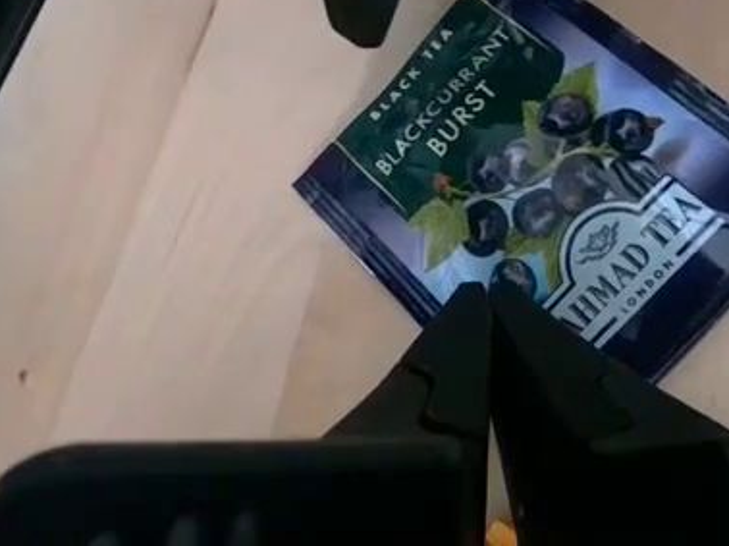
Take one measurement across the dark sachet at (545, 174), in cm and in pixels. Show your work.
Actual span ≈ 7.3 cm
Endpoints: (412, 56), (710, 321)
Apparent span = √((710 - 412)² + (321 - 56)²) = 399 px
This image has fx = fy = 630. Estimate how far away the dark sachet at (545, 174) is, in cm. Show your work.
Distance from the camera = focal length × actual span / apparent span = 630 × 7.3 / 399 = 11.5 cm
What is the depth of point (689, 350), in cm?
10.0
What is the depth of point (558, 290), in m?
0.105
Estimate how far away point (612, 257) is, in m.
0.105
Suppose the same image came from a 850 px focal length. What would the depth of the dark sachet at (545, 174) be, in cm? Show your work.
Distance from the camera = focal length × actual span / apparent span = 850 × 7.3 / 399 = 15.6 cm
